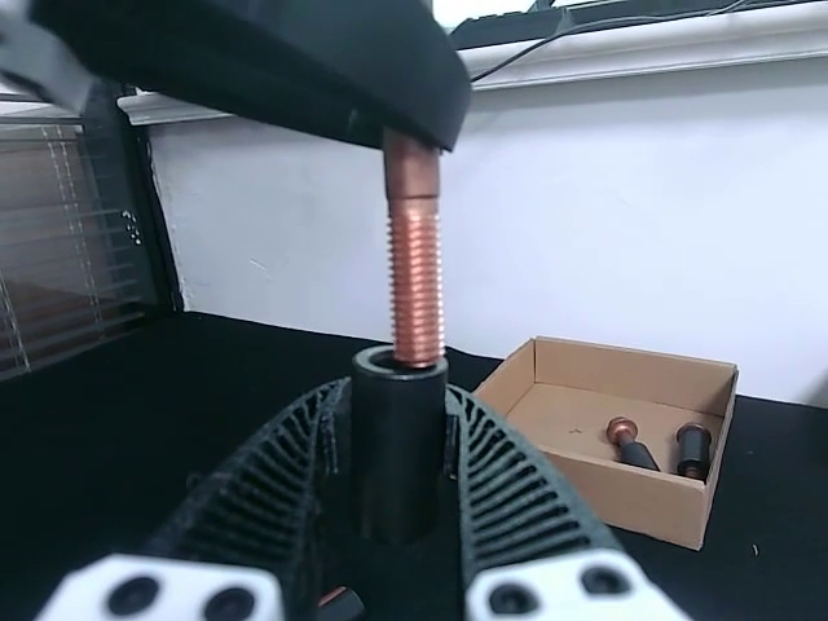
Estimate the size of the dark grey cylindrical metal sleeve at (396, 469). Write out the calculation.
True size ≈ 3.7 cm
Edge pixels: (394, 543), (399, 365)
Apparent size = √((399 − 394)² + (543 − 365)²) = 178 px
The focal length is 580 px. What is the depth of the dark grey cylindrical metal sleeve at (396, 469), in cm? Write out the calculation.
Distance from the camera = focal length × true size ÷ apparent size = 580 × 3.7 ÷ 178 = 12.1 cm
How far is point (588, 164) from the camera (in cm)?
45.0
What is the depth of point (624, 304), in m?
0.471
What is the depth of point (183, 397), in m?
0.530
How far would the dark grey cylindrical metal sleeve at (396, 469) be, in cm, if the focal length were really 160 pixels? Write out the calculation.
Distance from the camera = focal length × true size ÷ apparent size = 160 × 3.7 ÷ 178 = 3.3 cm
